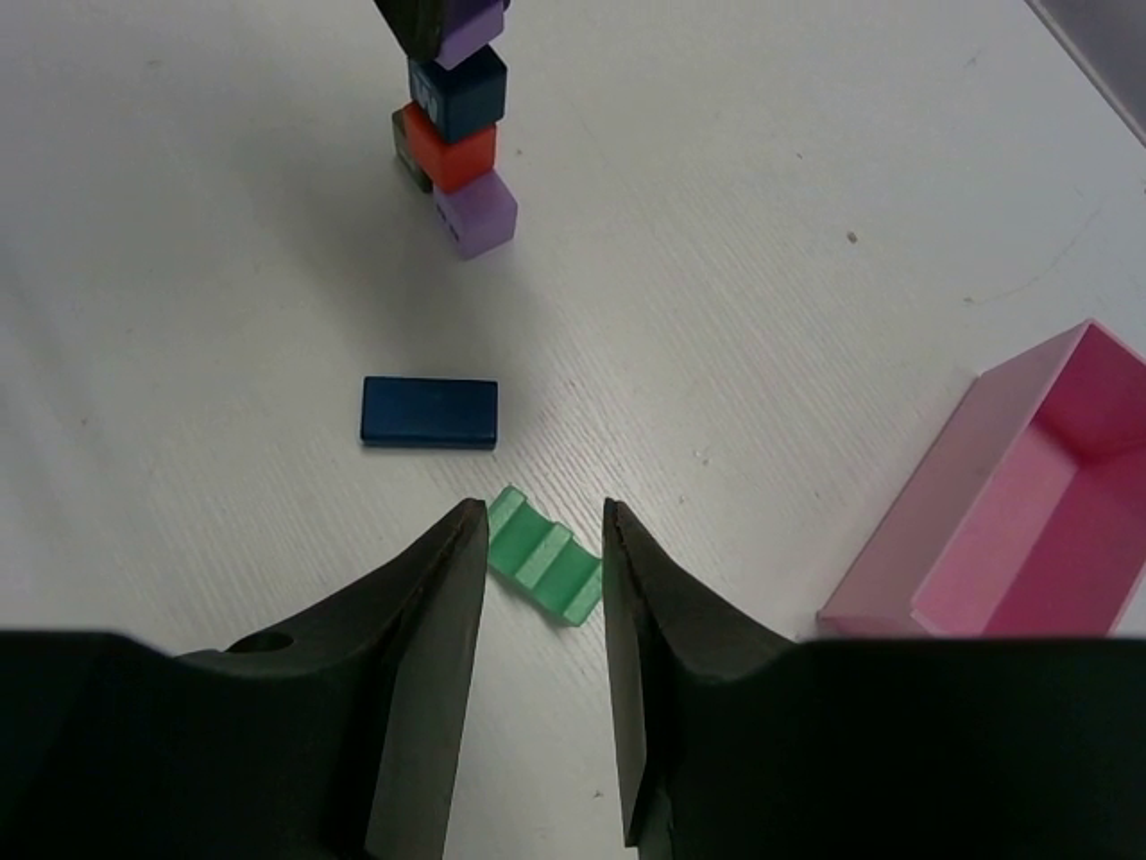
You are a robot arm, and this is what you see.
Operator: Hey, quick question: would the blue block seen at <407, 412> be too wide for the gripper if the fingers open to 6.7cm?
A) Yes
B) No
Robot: B) No
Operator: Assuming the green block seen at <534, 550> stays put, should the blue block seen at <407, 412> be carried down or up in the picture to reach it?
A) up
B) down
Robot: B) down
